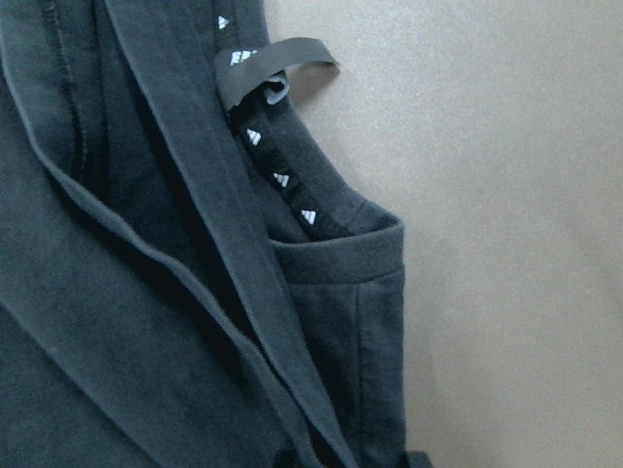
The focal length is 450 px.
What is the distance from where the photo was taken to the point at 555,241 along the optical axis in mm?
167

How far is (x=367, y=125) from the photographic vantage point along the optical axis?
183 millimetres

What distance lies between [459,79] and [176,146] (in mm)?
116

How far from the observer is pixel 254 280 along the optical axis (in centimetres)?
14.9

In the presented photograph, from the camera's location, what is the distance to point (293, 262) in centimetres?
16.2

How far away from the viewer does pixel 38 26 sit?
17.5 centimetres

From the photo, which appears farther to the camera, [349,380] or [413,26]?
[413,26]

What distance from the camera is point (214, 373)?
6.35 inches

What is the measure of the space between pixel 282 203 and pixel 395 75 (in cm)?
7.1

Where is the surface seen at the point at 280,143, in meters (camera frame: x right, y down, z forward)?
(-0.012, -0.035, 0.176)

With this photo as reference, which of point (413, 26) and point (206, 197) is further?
point (413, 26)

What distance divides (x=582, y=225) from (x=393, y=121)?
0.081 meters

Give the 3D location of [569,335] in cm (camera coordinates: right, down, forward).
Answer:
(9.2, 3.7, 16.0)

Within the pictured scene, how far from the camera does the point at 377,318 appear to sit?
0.507 feet

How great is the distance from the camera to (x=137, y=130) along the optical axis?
17.9 centimetres

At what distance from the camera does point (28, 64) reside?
0.551 ft

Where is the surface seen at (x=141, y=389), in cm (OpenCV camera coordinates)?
(-6.0, 5.5, 15.7)

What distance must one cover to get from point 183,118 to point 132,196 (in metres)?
0.038

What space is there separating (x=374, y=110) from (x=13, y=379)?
175mm

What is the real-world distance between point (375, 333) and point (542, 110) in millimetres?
111

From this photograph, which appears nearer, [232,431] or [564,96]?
[232,431]
